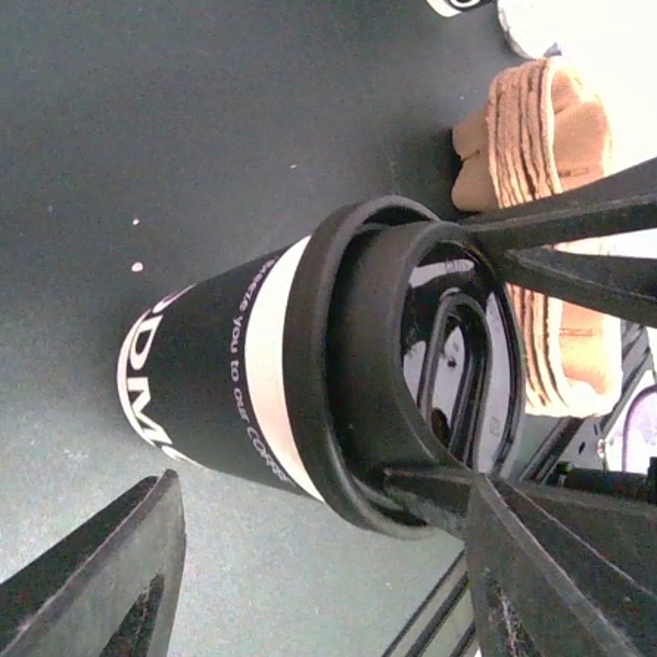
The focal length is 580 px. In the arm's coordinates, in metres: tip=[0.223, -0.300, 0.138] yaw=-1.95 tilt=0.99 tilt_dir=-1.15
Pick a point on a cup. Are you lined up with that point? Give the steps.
Cup: at (218, 380)
Where the gripper would land if lowered vertically: (35, 466)
Gap right in the picture ~ 0.015 m
Gap up in the picture ~ 0.025 m
Picture right, in the arm's axes = (cos(yaw), sin(yaw)) = (cos(-1.95), sin(-1.95)) = (-0.370, -0.929)
Picture up, in the arm's axes = (-sin(yaw), cos(yaw)) = (0.929, -0.370)
Move = gap right * picture right + gap up * picture up = 0.015 * (-0.370, -0.929) + 0.025 * (0.929, -0.370) = (0.018, -0.023) m
New position = tip + move = (0.223, -0.300) + (0.018, -0.023) = (0.241, -0.323) m
Distance to move = sqrt(0.018**2 + (-0.023)**2) = 0.029 m
Lined up (within 0.02 m)? 0.029 >= 0.02, so no
